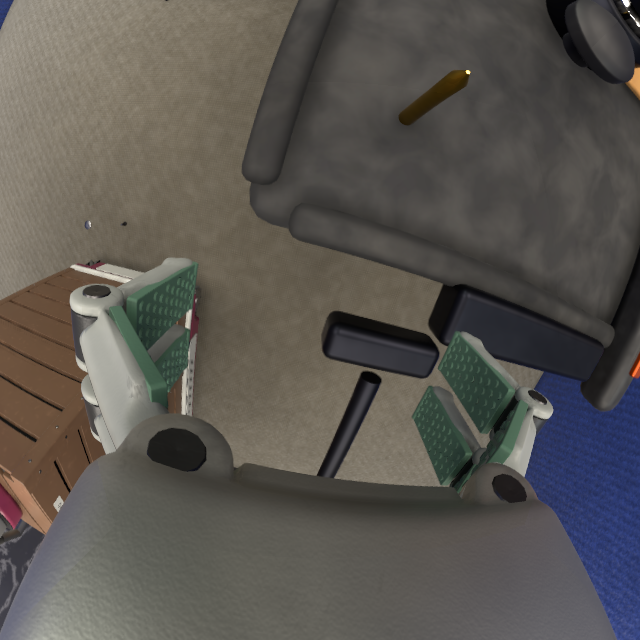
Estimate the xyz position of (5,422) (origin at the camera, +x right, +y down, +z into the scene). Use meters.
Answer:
(-0.499, 0.163, 0.273)

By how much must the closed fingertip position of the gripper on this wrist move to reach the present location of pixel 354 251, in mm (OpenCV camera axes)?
(24, -60, 74)

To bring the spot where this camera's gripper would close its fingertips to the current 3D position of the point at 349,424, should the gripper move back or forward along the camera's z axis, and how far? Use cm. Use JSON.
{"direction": "forward", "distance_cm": 11.2}

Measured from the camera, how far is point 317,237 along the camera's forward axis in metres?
0.20

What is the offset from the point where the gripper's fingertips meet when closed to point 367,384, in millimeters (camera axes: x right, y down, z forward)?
(37, 36, 95)

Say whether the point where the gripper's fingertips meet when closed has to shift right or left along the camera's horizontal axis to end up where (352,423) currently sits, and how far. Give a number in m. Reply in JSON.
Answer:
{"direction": "right", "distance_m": 0.027}

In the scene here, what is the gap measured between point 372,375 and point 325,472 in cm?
11.4

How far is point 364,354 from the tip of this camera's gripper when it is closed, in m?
0.09

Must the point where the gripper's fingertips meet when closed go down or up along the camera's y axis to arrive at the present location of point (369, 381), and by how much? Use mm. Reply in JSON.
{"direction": "down", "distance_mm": 33}

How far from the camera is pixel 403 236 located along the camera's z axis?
199mm

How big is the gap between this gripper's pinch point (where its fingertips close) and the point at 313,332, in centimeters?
95.2

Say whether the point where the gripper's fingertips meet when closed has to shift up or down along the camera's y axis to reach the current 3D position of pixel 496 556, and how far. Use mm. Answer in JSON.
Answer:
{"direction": "down", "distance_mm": 19}

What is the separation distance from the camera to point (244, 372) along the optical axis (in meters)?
1.14

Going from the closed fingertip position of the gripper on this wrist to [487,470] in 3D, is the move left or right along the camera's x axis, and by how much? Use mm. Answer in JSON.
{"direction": "right", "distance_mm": 32}

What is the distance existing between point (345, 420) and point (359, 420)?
0.01m

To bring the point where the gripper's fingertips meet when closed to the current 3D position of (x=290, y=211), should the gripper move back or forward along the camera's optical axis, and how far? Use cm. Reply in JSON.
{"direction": "forward", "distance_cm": 8.3}

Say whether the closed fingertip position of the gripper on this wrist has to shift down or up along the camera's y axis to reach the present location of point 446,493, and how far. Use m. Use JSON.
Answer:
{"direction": "down", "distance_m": 0.017}

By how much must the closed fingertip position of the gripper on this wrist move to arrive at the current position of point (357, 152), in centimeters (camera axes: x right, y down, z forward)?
(2.7, -13.3, 6.4)

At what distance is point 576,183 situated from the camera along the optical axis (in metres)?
0.19
